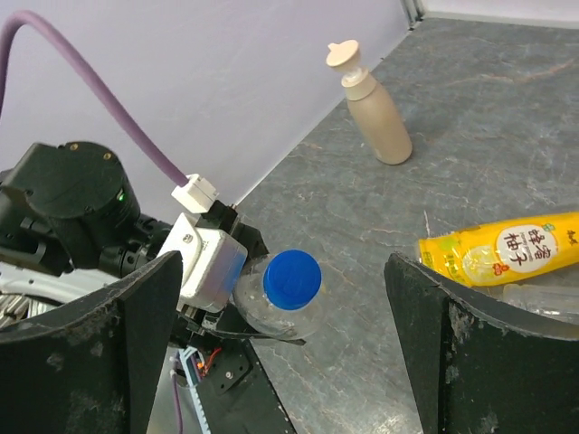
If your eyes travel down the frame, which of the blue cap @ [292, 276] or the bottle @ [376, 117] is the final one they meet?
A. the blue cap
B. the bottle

A

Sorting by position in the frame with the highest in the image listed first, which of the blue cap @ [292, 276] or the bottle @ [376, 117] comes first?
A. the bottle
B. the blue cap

A

